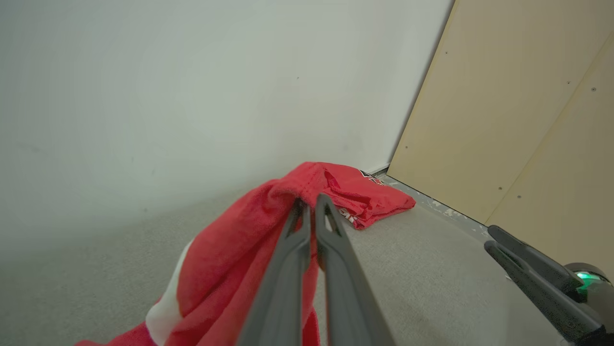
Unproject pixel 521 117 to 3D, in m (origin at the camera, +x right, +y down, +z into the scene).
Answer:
(0.813, -0.188, 0.864)

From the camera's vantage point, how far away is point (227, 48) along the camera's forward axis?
0.495m

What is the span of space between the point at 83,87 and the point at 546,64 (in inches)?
50.10

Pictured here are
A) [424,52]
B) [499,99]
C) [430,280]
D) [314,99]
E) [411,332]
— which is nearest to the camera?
[411,332]

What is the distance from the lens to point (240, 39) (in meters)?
0.506

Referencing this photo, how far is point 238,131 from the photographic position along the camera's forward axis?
0.603 metres

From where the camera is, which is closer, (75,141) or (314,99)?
(75,141)

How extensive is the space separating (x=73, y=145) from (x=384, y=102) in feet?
3.342

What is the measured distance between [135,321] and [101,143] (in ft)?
1.074

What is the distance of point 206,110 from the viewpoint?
0.522 meters

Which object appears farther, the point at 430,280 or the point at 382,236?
the point at 382,236

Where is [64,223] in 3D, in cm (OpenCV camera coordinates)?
(-44.6, 10.4, 42.0)

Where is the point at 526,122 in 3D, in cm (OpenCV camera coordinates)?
(82.6, -16.8, 85.7)

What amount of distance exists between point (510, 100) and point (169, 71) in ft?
3.698

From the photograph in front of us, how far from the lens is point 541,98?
0.803m

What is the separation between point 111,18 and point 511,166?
4.213 feet

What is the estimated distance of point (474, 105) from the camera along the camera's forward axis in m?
0.974

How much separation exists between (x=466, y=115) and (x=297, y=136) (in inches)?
30.28

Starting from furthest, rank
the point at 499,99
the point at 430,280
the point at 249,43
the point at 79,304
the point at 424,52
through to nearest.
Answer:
the point at 424,52 → the point at 499,99 → the point at 249,43 → the point at 430,280 → the point at 79,304

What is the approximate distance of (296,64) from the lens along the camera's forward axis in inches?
25.03

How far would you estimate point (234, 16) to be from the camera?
478 millimetres

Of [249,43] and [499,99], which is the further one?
[499,99]

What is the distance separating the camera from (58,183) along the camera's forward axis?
38.7 centimetres
